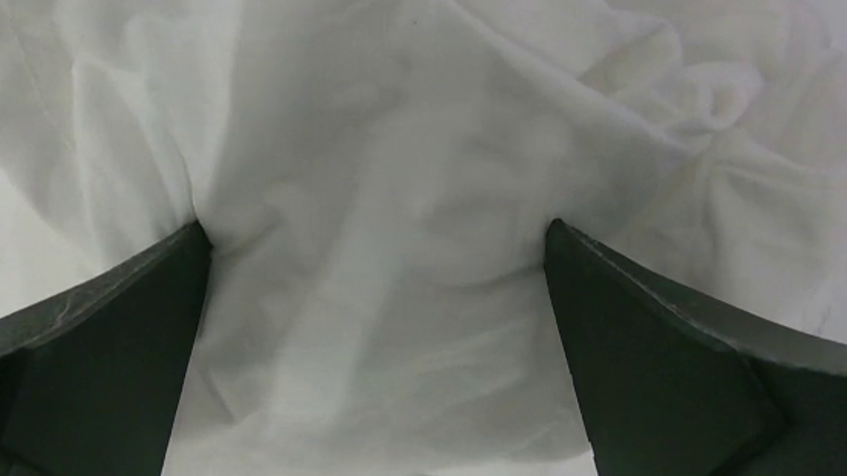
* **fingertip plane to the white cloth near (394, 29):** 1.1 inches
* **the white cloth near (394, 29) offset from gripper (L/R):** Right: 0.2 inches
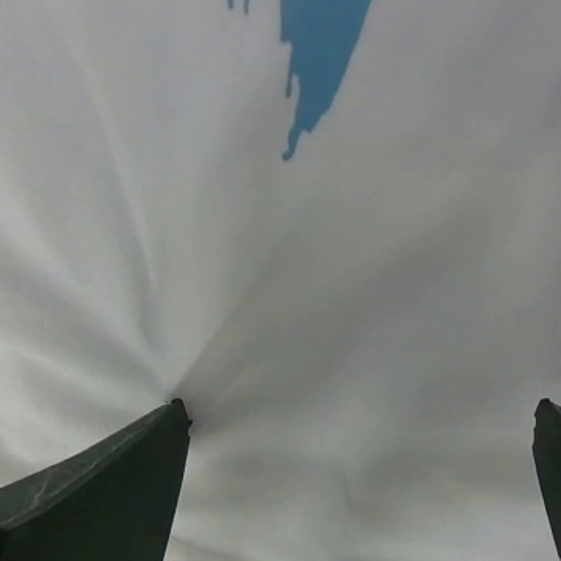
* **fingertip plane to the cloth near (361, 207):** 0.9 inches
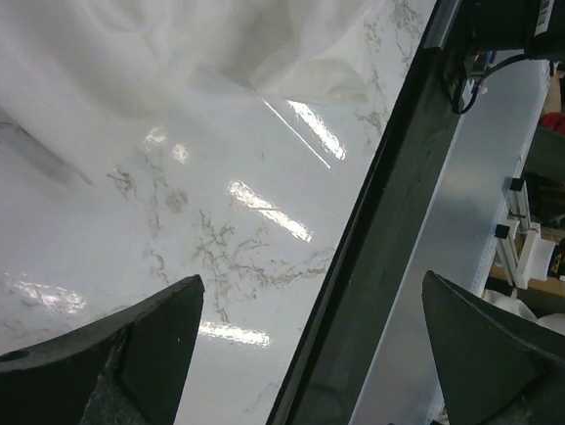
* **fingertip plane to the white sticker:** 13.1 inches
